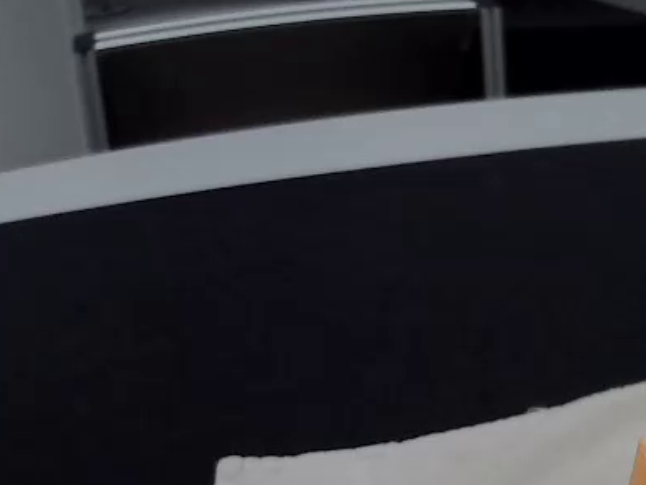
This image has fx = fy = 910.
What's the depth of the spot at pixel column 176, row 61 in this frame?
about 160.7 centimetres

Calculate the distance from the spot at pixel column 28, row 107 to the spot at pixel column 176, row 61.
about 199.5 centimetres

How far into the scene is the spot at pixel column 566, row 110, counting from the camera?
about 108.3 centimetres

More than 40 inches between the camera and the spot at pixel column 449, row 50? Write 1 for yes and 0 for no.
1

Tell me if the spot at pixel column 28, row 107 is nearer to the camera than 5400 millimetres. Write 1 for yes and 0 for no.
1

